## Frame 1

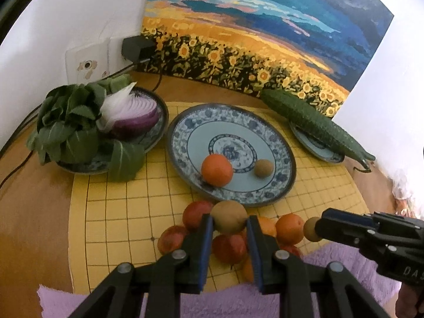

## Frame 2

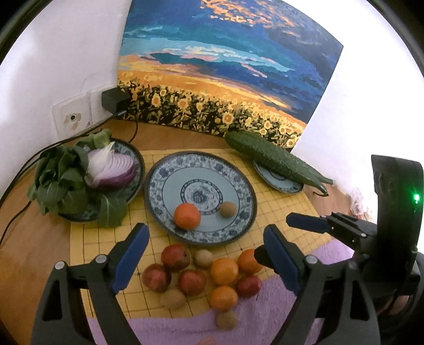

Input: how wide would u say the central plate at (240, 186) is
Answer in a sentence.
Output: The central plate at (240, 186) measures 0.174 m across.
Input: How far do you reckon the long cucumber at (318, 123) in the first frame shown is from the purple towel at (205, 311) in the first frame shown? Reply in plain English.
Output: Straight-line distance, the long cucumber at (318, 123) in the first frame shown to the purple towel at (205, 311) in the first frame shown: 0.329 m.
